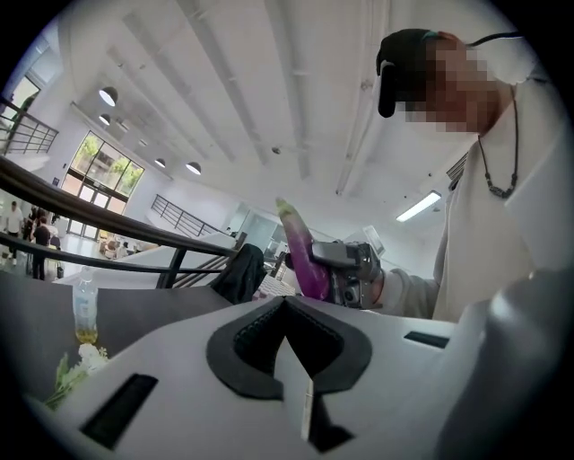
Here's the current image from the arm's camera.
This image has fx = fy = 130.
Is the spot at pixel (338, 188) set back farther from the camera than the spot at pixel (260, 224)? Write 1 for yes and 0 for no.
0
In this picture, how far from the camera is the eggplant at (303, 252)? Give it in feet.
0.6 feet.
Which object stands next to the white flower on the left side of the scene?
A clear plastic bottle
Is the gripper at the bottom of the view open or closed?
The gripper appears to be open, with a gap visible between its black jaws.
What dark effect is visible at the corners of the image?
Black fisheye vignetting
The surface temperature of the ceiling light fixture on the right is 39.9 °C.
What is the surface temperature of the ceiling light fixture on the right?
The surface temperature of the ceiling light fixture on the right is 39.9 °C.
Please verify whether the lens is less than 2.5 feet from the spot at pixel (270, 283). Write 1 for yes and 0 for no.
0
